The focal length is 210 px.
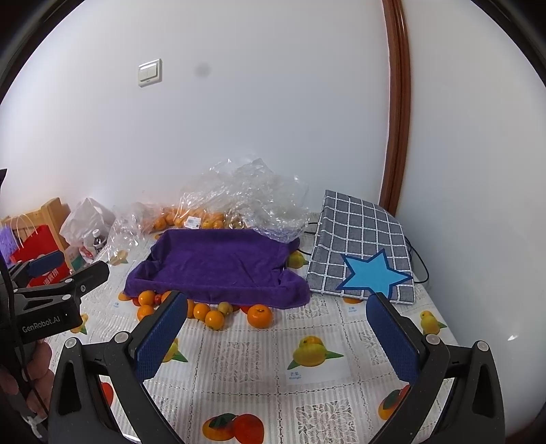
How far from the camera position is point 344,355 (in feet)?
0.925

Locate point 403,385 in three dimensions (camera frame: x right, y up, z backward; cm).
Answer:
(19.4, -23.5, -21.5)

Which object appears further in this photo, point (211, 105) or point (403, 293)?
point (211, 105)

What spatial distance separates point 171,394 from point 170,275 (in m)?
0.277

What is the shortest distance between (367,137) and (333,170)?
167mm

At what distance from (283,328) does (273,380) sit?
0.328 feet

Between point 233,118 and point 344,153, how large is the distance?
1.207ft

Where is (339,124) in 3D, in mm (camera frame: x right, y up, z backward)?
(196, 341, -577)

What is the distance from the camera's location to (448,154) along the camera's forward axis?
0.370 meters

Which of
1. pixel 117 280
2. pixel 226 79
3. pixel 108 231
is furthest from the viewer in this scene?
pixel 108 231

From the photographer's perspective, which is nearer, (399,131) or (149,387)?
(149,387)

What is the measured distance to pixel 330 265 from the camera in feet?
1.464

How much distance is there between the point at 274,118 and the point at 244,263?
16.87 inches

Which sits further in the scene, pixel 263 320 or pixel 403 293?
pixel 403 293

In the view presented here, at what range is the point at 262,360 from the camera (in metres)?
0.282

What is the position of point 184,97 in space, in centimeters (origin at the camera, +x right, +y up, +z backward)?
(-28.5, 41.8, -50.6)

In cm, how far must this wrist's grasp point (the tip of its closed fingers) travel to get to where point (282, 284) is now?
25.0

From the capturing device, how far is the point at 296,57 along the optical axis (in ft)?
1.516

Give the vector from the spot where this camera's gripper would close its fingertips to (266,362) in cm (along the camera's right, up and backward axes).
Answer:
(-1.7, -16.2, -15.0)

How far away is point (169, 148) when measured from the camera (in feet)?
1.924

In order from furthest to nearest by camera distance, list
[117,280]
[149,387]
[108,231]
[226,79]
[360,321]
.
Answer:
[108,231]
[226,79]
[117,280]
[360,321]
[149,387]

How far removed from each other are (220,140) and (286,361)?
605mm

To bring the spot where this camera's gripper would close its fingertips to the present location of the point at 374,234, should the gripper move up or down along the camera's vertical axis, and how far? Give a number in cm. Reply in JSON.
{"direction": "up", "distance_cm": 3.1}

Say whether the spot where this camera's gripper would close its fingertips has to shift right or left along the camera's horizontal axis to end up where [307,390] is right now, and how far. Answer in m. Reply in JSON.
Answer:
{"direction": "right", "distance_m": 0.043}

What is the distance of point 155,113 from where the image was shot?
51.8 centimetres

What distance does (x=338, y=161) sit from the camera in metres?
0.639

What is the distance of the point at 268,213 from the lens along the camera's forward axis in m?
0.559
